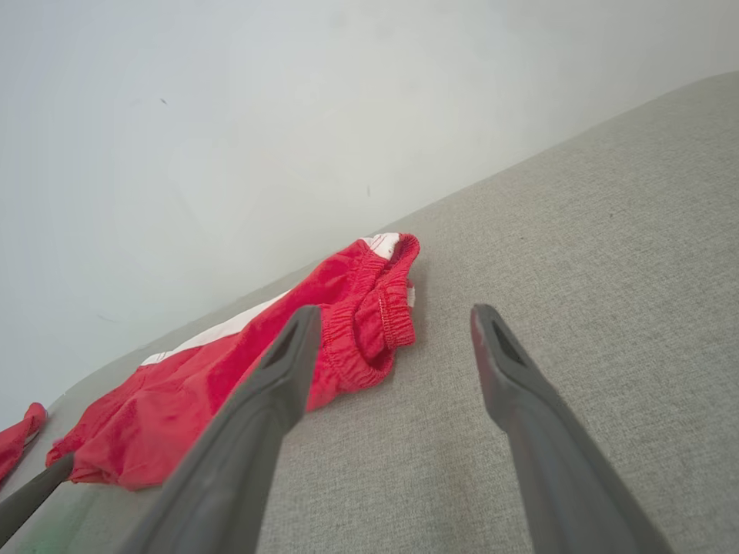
Operator: Work out how far the spot at 104,54 is from the spot at 373,502. Answer in cm. A rough figure will do. Don't use digits.
Robot: Sixty-one centimetres
Operator: Tell me the distance between the camera and the spot at 530,121. Answer in cm. A rough figure will do. Don't use digits.
Robot: Fifty centimetres
Operator: How far does the spot at 373,502 lie from the point of view of this shot? Answer in cm. A rough figure will do. Don't use digits.
Robot: Eighteen centimetres
Operator: Is it more than 3.2 centimetres from the camera to the spot at 540,425? Return a boolean.
Robot: True
Operator: Where along the depth axis is the spot at 723,88, counting from the camera? Answer in cm. A rough figure will do. Don't use digits.
Robot: Twenty-nine centimetres
Operator: Which is closer: the spot at 430,285, the spot at 396,194?
Robot: The spot at 430,285
Operator: Could you estimate how far the spot at 104,54 is from the camera? Answer in cm. A rough figure will do. Don't use digits.
Robot: Fifty centimetres
Operator: Please compute the straight-line distance between the spot at 540,425 and the spot at 430,285. Answer in cm. A rough figure will do. Don't use digits.
Robot: Twenty centimetres
